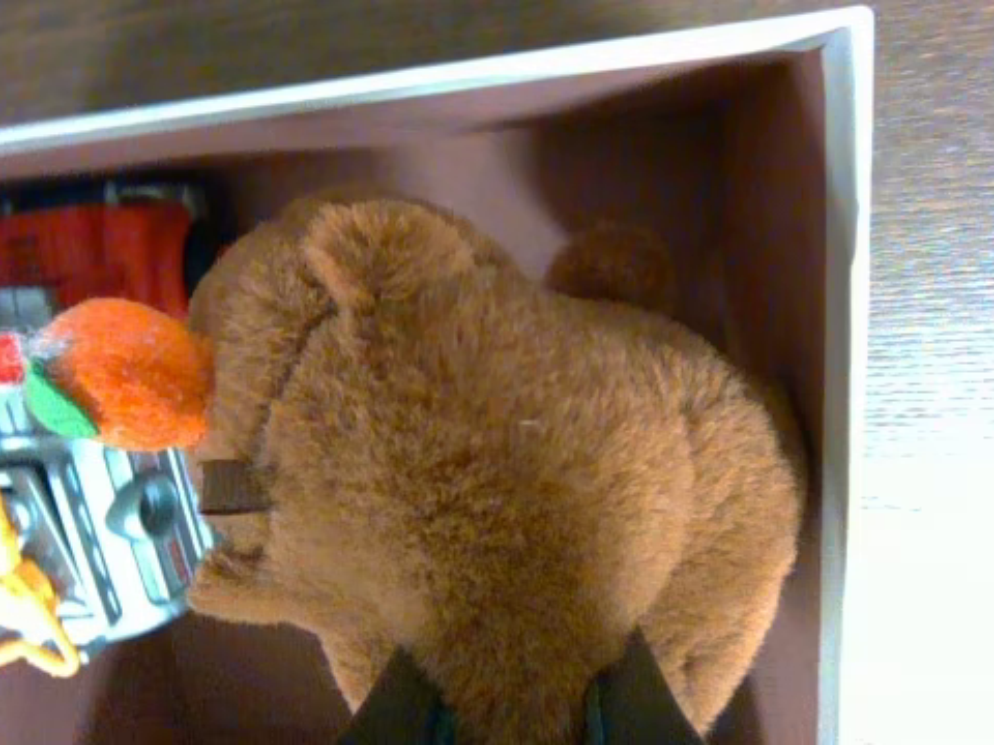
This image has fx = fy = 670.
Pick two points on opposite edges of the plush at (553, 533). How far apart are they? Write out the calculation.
Real size ≈ 8.5 cm
Edge pixels: (213, 370), (765, 636)
Apparent size = √((765 − 213)² + (636 − 370)²) = 613 px
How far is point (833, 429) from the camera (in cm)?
10.5
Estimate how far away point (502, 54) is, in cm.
16.9
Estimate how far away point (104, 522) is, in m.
0.15
